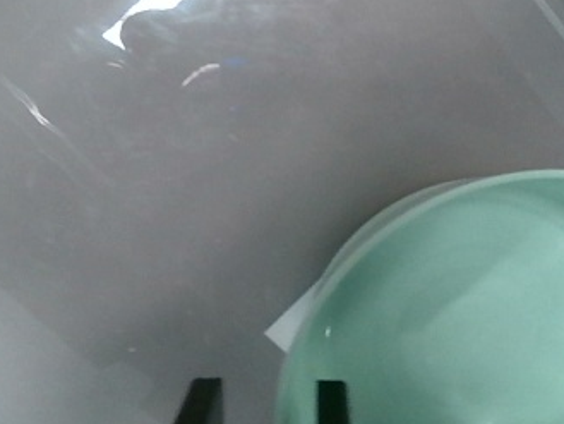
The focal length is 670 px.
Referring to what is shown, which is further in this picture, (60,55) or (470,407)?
(470,407)

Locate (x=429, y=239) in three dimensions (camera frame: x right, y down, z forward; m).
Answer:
(0.043, 0.008, 0.192)

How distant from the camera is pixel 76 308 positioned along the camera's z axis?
0.630ft

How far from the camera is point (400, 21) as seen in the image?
175 millimetres

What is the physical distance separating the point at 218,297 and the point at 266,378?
1.15 inches

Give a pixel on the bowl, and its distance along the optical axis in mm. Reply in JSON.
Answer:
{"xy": [561, 349], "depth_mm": 203}

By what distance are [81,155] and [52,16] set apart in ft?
0.121

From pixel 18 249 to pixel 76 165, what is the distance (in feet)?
0.095

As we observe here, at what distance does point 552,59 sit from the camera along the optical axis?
7.05 inches

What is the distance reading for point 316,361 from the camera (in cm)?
19.4

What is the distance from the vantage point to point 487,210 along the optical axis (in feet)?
0.624

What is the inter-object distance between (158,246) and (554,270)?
0.379ft

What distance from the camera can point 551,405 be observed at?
0.683ft

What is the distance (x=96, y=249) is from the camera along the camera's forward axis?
0.188 meters

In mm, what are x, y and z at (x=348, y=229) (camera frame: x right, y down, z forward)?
(19, 5, 190)

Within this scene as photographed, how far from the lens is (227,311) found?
19.5 centimetres

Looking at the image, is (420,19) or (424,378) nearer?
(420,19)
